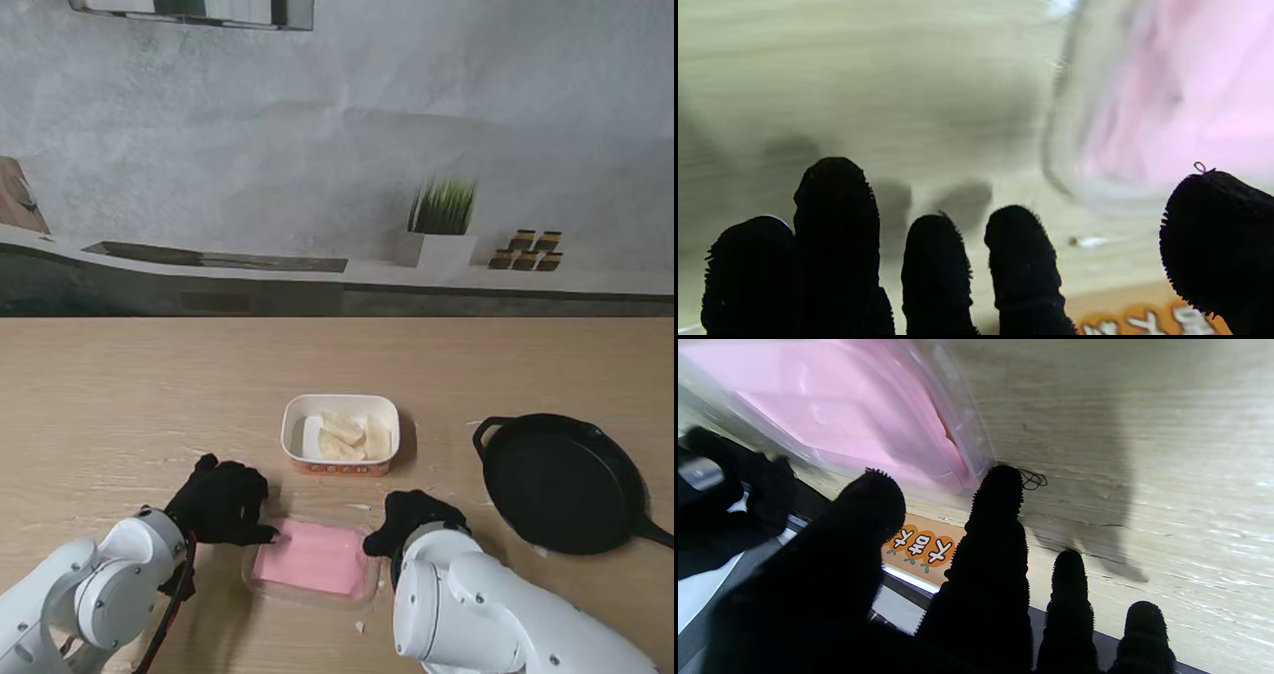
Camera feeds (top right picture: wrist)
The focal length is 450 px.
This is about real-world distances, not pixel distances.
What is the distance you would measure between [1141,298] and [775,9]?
199mm

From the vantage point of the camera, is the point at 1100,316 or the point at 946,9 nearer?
the point at 946,9

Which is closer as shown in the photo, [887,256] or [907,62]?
[907,62]

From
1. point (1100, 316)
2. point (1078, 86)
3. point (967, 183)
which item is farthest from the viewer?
point (1100, 316)

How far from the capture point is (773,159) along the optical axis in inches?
5.10

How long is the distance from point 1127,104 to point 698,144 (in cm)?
12.2

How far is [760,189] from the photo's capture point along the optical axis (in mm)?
137

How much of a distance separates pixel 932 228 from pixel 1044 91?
0.164 feet

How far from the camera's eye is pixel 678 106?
0.11 m

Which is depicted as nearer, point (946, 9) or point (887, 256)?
point (946, 9)

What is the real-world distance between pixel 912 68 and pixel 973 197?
55mm

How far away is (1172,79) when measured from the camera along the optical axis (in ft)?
0.44

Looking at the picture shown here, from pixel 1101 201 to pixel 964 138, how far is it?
64mm

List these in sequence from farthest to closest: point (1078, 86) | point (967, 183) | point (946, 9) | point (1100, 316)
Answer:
point (1100, 316), point (967, 183), point (1078, 86), point (946, 9)

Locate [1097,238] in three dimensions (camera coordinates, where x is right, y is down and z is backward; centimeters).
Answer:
(5.1, 3.0, -18.6)

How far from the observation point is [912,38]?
0.11m

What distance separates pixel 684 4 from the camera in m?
0.10

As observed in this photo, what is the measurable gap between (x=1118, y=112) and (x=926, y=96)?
60 mm

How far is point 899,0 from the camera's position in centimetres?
10.5

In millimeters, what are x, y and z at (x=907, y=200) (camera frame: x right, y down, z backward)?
(-23, 11, -151)

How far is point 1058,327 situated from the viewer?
111mm

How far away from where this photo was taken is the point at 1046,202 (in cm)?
16.4

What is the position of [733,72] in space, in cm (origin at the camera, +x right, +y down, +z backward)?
(-5.8, -2.2, -11.0)
